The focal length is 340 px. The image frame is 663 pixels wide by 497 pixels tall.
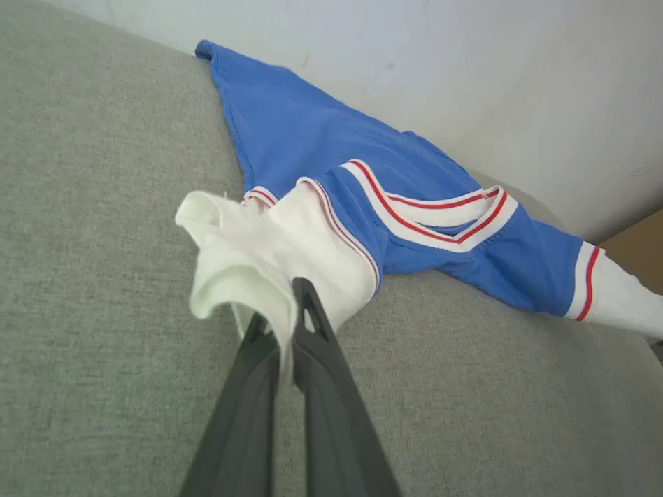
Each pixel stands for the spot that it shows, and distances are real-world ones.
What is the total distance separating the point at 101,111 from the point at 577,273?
39.3 cm

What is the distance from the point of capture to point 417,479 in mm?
200

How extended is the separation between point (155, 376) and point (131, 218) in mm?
86

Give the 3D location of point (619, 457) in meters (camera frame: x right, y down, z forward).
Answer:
(0.260, 0.189, 0.325)

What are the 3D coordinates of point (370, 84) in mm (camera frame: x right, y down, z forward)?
(62, -265, 557)

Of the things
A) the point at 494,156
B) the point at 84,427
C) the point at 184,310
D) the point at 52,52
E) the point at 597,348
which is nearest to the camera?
the point at 84,427

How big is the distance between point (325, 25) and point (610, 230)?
1.07 metres

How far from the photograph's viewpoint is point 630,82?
0.64 m

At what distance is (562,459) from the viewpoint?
10.87 inches

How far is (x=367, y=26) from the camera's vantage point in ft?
1.58

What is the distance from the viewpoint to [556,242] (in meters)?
0.32

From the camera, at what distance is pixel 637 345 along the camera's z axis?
0.46 m

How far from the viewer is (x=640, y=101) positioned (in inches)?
26.84

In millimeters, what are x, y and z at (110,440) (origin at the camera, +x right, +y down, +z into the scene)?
(-89, 77, 131)

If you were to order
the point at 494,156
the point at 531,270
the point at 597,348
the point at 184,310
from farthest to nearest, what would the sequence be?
the point at 494,156, the point at 597,348, the point at 531,270, the point at 184,310

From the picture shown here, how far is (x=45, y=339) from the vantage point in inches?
5.25

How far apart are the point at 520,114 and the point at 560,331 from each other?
0.47 meters

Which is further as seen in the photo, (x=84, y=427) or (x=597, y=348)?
(x=597, y=348)

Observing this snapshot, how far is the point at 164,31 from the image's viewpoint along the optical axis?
437 mm

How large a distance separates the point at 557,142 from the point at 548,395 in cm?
62.8

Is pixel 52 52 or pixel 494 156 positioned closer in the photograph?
pixel 52 52

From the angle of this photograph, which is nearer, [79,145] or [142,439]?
[142,439]

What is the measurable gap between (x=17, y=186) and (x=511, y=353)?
0.35 meters
